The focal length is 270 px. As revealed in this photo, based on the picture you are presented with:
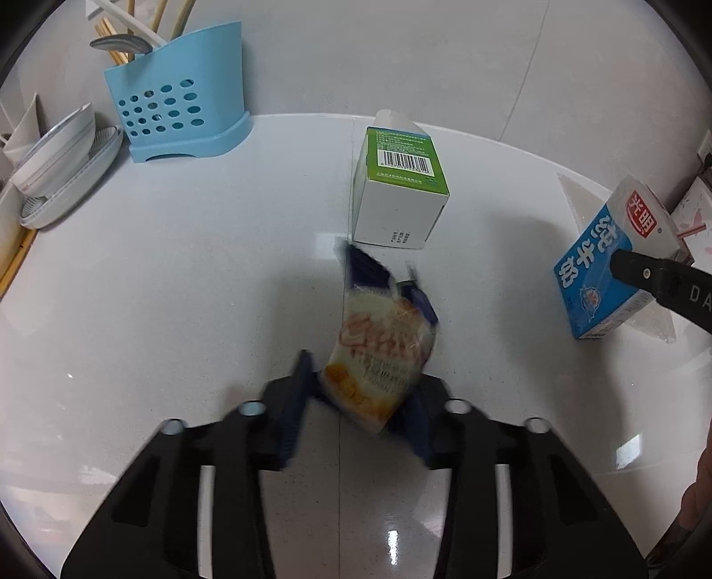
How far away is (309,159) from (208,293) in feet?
0.478

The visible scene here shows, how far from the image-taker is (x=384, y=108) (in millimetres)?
264

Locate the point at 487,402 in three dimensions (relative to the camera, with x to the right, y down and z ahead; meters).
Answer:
(0.071, 0.058, 0.126)

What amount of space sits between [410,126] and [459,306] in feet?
0.459

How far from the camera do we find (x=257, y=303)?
5.73 inches

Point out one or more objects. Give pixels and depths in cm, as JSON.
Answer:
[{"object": "blurred cookie wrapper", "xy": [378, 356], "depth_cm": 9.0}, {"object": "white counter", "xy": [178, 290], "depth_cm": 14.5}]

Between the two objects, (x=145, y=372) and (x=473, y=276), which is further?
(x=473, y=276)

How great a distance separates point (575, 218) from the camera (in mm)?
224

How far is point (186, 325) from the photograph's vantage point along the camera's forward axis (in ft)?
0.440

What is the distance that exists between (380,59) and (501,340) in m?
0.287

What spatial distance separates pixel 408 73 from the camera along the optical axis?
0.222 meters

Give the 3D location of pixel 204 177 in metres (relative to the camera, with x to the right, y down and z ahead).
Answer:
(-0.132, -0.102, 0.201)

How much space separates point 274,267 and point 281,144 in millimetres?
148

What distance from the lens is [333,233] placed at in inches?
6.90

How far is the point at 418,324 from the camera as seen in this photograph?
0.294 ft

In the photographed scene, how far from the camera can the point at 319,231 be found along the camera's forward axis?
0.175 metres

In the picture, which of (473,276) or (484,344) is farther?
(473,276)

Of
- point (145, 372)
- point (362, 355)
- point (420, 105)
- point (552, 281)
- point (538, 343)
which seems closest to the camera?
point (362, 355)
